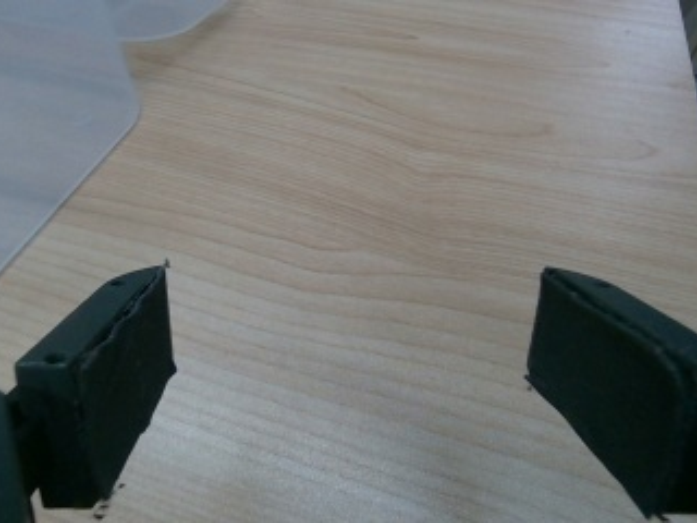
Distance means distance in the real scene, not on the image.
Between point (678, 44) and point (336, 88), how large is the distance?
0.185 metres

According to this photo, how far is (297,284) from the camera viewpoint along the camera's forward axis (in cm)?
16.5

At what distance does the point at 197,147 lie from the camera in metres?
0.206

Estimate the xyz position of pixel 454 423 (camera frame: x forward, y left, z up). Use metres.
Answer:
(0.138, -0.030, -0.047)

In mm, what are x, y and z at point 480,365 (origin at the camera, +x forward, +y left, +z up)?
(150, -40, -32)

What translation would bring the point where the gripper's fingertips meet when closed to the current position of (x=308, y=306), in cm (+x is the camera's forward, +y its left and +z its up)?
(4.7, 1.3, -0.7)

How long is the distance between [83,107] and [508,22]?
0.235 meters

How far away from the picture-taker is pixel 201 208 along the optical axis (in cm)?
18.4

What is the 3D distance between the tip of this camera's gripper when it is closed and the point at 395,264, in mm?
62

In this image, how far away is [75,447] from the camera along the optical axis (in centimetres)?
6.3

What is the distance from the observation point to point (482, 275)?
0.170m

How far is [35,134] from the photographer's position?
0.207 meters

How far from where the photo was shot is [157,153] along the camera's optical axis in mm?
203

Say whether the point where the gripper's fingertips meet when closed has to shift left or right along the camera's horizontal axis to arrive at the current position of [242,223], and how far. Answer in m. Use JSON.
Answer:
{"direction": "left", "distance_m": 0.040}

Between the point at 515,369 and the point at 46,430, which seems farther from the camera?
the point at 515,369

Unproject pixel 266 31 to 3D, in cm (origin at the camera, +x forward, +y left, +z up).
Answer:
(26.7, 4.7, 13.2)

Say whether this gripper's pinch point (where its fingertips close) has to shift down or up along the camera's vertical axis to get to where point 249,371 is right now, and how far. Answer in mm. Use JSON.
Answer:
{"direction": "down", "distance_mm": 26}

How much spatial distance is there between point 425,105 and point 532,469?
0.534 ft

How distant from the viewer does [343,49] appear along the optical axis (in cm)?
25.7

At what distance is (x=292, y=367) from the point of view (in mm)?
147

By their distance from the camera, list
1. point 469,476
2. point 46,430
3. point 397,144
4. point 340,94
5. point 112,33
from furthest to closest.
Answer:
point 112,33, point 340,94, point 397,144, point 469,476, point 46,430

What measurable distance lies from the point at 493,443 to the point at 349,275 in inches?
2.72

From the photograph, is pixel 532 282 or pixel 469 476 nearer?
pixel 469 476

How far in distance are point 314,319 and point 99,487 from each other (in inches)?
3.78

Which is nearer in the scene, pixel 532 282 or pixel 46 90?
pixel 532 282

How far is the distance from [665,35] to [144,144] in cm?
27.8

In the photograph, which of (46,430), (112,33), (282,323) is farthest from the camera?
(112,33)
